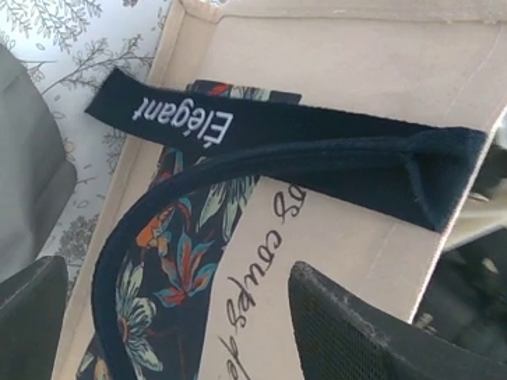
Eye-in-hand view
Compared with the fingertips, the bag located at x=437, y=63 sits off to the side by 98 mm to the right.
